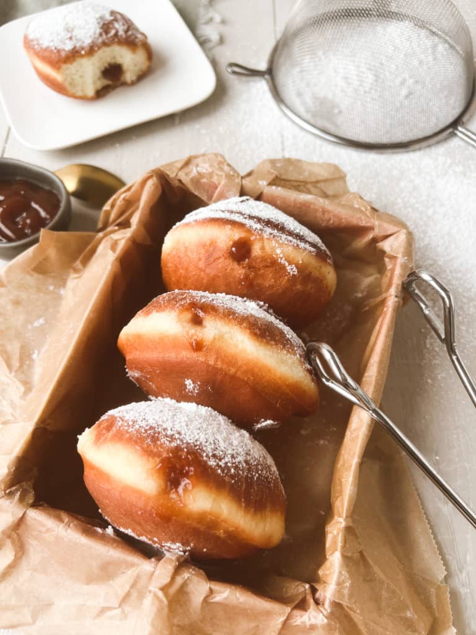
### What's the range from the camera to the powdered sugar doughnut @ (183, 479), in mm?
Roughly 348 mm.

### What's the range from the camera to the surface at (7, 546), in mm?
Roughly 367 mm.

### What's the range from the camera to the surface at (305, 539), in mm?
Roughly 404 mm.

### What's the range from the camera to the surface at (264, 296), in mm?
Roughly 421 mm.

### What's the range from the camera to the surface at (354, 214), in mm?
Roughly 458 mm.

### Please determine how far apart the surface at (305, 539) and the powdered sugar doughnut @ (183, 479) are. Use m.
About 0.085 m apart.

